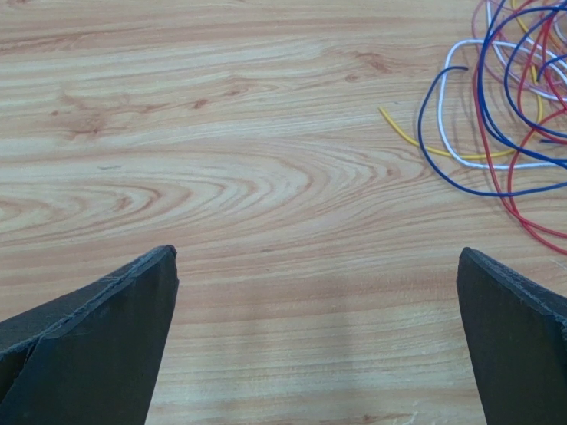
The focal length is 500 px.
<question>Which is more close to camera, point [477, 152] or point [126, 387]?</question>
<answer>point [126, 387]</answer>
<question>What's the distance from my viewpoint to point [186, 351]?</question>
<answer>0.239m</answer>
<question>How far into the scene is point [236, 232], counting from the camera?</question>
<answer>0.267m</answer>
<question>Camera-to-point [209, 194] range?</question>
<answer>0.280m</answer>
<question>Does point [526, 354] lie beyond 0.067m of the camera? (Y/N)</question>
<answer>Y</answer>
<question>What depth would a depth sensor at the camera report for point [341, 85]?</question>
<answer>0.310m</answer>
